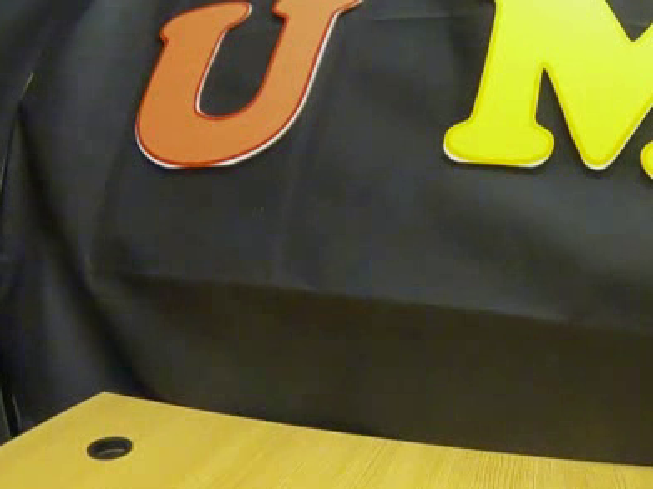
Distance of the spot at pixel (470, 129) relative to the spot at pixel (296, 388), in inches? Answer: 13.8
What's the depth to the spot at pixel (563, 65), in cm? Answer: 47.4
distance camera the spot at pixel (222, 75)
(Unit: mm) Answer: 627
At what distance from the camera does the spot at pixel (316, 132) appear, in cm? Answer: 57.1
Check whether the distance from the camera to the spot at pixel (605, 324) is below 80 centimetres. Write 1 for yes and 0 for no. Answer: 1
